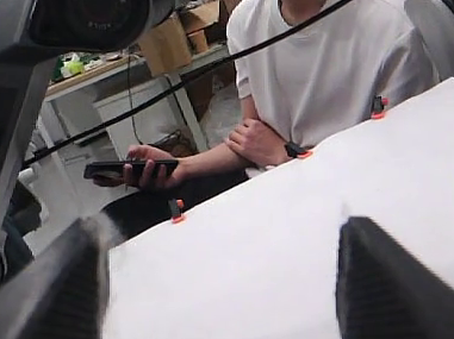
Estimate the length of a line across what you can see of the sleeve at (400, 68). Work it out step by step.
Physical size ≈ 8.3 cm
Edges: (378, 80), (428, 55)
Apparent size = √((428 − 378)² + (80 − 55)²) = 56 px
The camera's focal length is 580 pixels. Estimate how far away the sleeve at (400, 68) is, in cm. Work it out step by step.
Depth = focal length × physical size ÷ apparent size = 580 × 8.3 ÷ 56 = 86.0 cm
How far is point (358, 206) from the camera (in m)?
0.60
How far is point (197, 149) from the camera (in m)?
2.51
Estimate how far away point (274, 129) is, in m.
1.10
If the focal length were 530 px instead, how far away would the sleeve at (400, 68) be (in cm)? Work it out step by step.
Depth = focal length × physical size ÷ apparent size = 530 × 8.3 ÷ 56 = 78.6 cm
